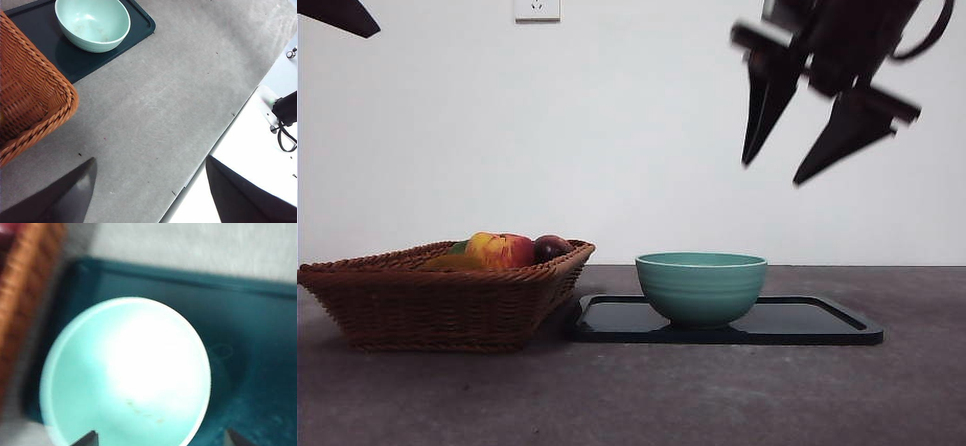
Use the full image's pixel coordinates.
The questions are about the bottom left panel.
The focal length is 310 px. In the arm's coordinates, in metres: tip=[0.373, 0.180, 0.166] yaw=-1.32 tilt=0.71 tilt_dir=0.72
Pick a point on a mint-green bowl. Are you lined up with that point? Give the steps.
Mint-green bowl: pixel (127, 385)
Going straight down, the gripper lands at: (219, 443)
Gap right in the picture ≈ -0.075 m
Gap up in the picture ≈ 0.046 m
Picture right, in the arm's axes = (cos(yaw), sin(yaw)) = (cos(-1.32), sin(-1.32)) = (0.248, -0.969)
Picture up, in the arm's axes = (-sin(yaw), cos(yaw)) = (0.969, 0.248)
Move = gap right × picture right + gap up × picture up = -0.075 × (0.248, -0.969) + 0.046 × (0.969, 0.248) = (0.026, 0.084) m
Goal = tip + move = (0.373, 0.180) + (0.026, 0.084) = (0.399, 0.264) m
Length of the move = √(0.026² + 0.084²) = 0.088 m
Lined up (within 0.02 m)? 0.088 ≥ 0.02, so no
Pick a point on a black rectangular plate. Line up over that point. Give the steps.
Black rectangular plate: pixel (295, 373)
Going straight down, the gripper lands at: (219, 443)
Gap right in the picture ≈ 0.056 m
Gap up in the picture ≈ 0.051 m
Picture right, in the arm's axes = (cos(yaw), sin(yaw)) = (cos(-1.32), sin(-1.32)) = (0.248, -0.969)
Picture up, in the arm's axes = (-sin(yaw), cos(yaw)) = (0.969, 0.248)
Move = gap right × picture right + gap up × picture up = 0.056 × (0.248, -0.969) + 0.051 × (0.969, 0.248) = (0.063, -0.042) m
Goal = tip + move = (0.373, 0.180) + (0.063, -0.042) = (0.436, 0.138) m
Length of the move = √(0.063² + (-0.042)²) = 0.076 m
Lined up before the move (within 0.02 m)? 0.076 ≥ 0.02, so no
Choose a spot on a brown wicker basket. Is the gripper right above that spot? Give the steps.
Brown wicker basket: pixel (0, 337)
Going straight down, the gripper lands at: (219, 443)
Gap right in the picture ≈ -0.160 m
Gap up in the picture ≈ 0.080 m
Picture right, in the arm's axes = (cos(yaw), sin(yaw)) = (cos(-1.32), sin(-1.32)) = (0.248, -0.969)
Picture up, in the arm's axes = (-sin(yaw), cos(yaw)) = (0.969, 0.248)
Move = gap right × picture right + gap up × picture up = -0.160 × (0.248, -0.969) + 0.080 × (0.969, 0.248) = (0.038, 0.175) m
Goal = tip + move = (0.373, 0.180) + (0.038, 0.175) = (0.411, 0.355) m
Length of the move = √(0.038² + 0.175²) = 0.179 m
Lined up (within 0.02 m)? 0.179 ≥ 0.02, so no
